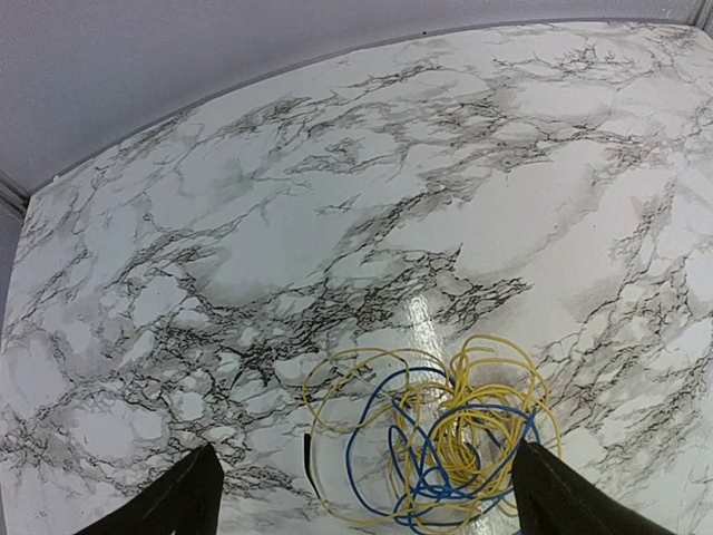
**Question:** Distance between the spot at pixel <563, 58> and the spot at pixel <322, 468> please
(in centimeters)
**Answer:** It's about 46.6 cm.

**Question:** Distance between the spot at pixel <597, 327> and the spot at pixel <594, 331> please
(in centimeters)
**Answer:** It's about 0.4 cm.

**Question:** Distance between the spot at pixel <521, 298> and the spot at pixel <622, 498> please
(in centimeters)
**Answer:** It's about 15.7 cm.

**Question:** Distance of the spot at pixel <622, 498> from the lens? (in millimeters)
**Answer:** Estimated at 173 mm.

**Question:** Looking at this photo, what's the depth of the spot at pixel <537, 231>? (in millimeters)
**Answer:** Roughly 259 mm.

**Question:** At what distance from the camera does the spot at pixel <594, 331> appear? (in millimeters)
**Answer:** It's 223 mm away.

